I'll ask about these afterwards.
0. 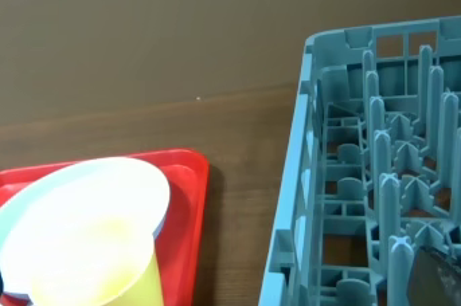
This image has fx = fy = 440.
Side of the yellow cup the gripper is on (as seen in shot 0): right
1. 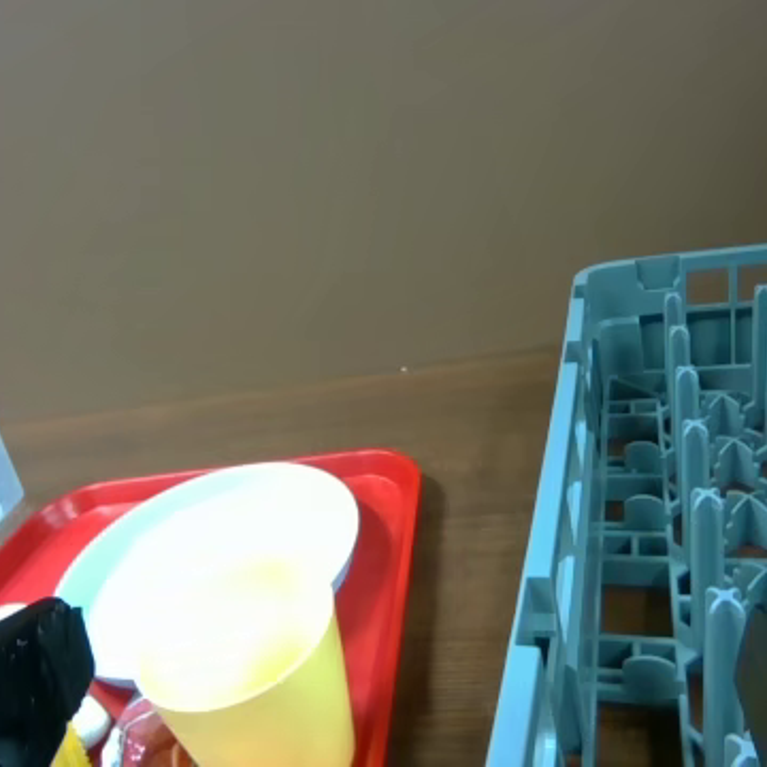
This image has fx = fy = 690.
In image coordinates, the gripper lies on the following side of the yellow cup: right.
